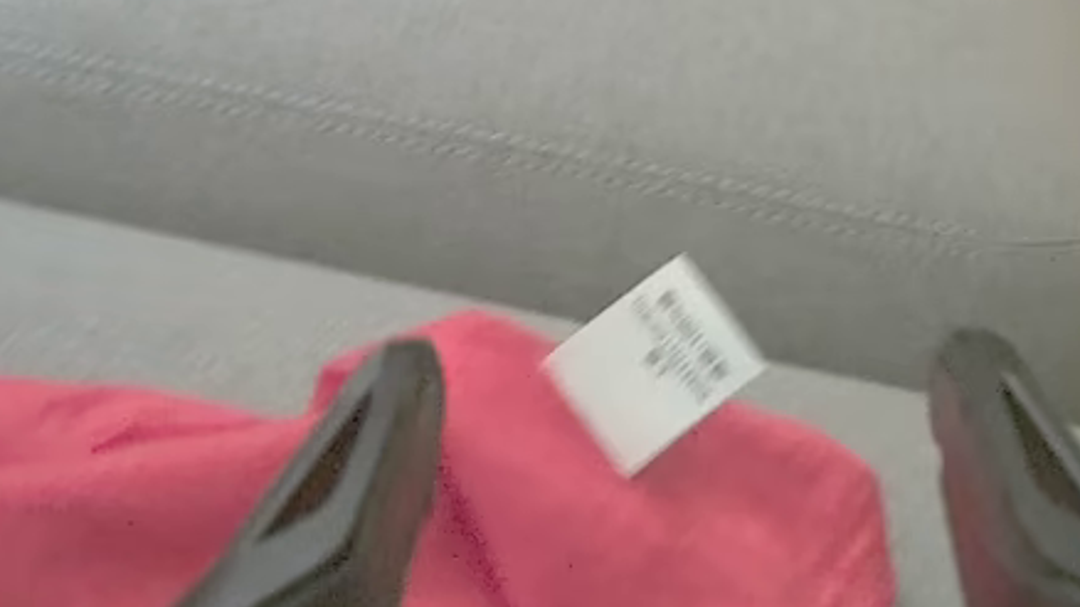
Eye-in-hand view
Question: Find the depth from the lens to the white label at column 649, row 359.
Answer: ~21.4 centimetres

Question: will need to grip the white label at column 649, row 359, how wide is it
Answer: ~3.3 centimetres

